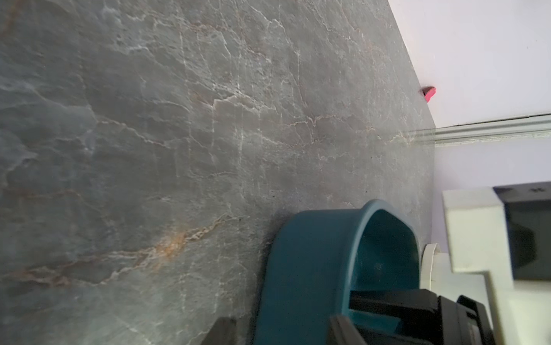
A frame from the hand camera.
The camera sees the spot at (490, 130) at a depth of 67 cm.
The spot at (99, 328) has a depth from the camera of 10 cm.
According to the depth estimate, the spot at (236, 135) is 16 cm from the camera.
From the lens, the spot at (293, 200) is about 20 cm away.
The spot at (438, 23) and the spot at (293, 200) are 43 cm apart.
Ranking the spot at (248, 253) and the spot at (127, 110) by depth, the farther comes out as the spot at (248, 253).
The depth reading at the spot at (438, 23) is 44 cm.
